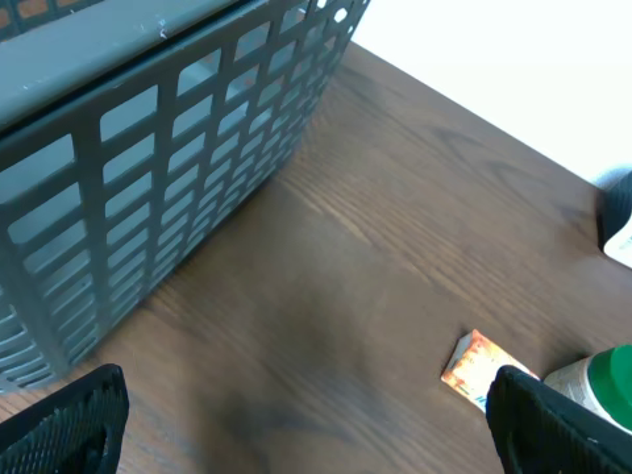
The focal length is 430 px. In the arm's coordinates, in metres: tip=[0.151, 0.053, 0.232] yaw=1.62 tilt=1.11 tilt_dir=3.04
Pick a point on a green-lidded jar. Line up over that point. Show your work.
Green-lidded jar: pixel (619, 382)
Going straight down, the gripper lands: below the picture
Error right in the picture ≈ 0.301 m
Error up in the picture ≈ 0.076 m
Picture right, in the arm's axes = (cos(yaw), sin(yaw)) = (cos(1.62), sin(1.62)) = (-0.049, 0.999)
Picture up, in the arm's axes = (-sin(yaw), cos(yaw)) = (-0.999, -0.049)
Move = error right × picture right + error up × picture up = 0.301 × (-0.049, 0.999) + 0.076 × (-0.999, -0.049) = (-0.091, 0.297) m
Target = tip + move = (0.151, 0.053) + (-0.091, 0.297) = (0.060, 0.350) m
Length of the move = √((-0.091)² + 0.297²) = 0.311 m
Lined up to begin with (within 0.02 m)? 0.311 ≥ 0.02, so no
